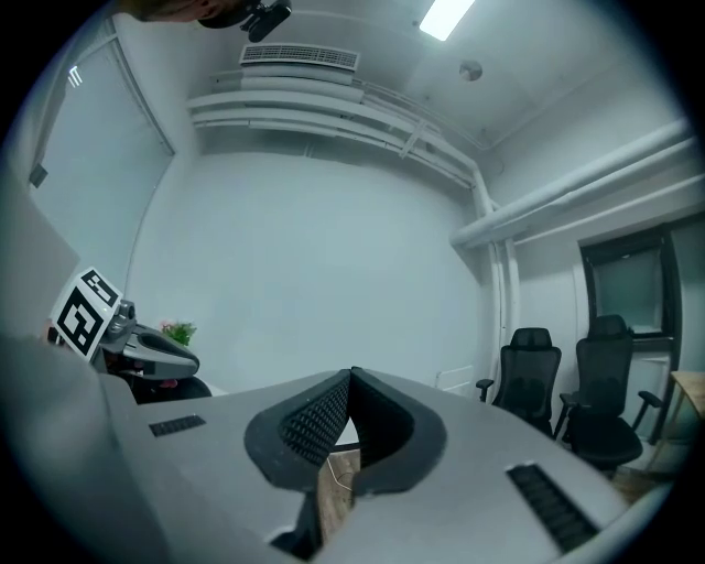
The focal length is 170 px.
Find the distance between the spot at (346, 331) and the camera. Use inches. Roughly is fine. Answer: Around 49 inches.
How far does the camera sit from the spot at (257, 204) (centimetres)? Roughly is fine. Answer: Estimated at 119 centimetres.
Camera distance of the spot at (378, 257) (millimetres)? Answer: Depth: 1425 millimetres.
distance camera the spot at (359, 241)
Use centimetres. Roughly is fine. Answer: I'd say 139 centimetres.
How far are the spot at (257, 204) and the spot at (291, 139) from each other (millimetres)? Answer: Close to 898 millimetres.
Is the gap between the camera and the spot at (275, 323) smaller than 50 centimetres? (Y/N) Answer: N.
